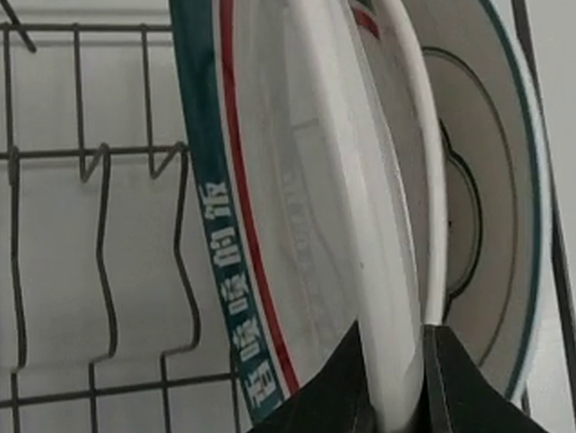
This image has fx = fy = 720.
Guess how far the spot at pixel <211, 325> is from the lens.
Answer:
Judging by eye, the spot at pixel <211, 325> is 0.358 m from the camera.
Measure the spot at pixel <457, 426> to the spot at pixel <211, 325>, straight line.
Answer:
Going straight from the spot at pixel <457, 426> to the spot at pixel <211, 325> covers 0.279 m.
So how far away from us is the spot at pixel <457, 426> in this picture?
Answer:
In camera coordinates, the spot at pixel <457, 426> has a depth of 0.087 m.
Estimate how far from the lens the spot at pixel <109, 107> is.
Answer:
The camera is separated from the spot at pixel <109, 107> by 0.377 m.
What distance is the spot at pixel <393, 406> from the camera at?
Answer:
From where the picture was taken, the spot at pixel <393, 406> is about 0.103 m away.
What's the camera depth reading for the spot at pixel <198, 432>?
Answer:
From the lens, the spot at pixel <198, 432> is about 0.348 m away.
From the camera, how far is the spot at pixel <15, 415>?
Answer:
The distance from the camera to the spot at pixel <15, 415> is 0.341 m.
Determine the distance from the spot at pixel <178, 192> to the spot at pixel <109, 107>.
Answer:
The 3D distance between the spot at pixel <178, 192> and the spot at pixel <109, 107> comes to 0.055 m.
